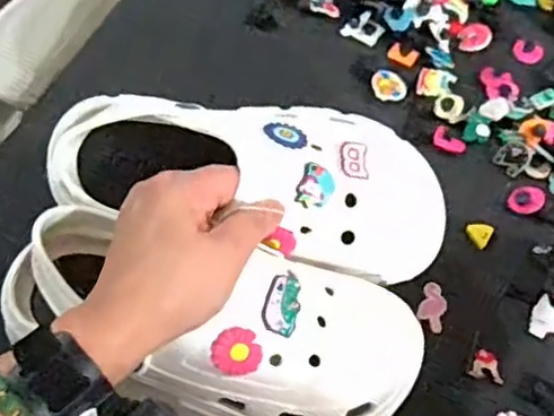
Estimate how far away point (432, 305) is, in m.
0.500
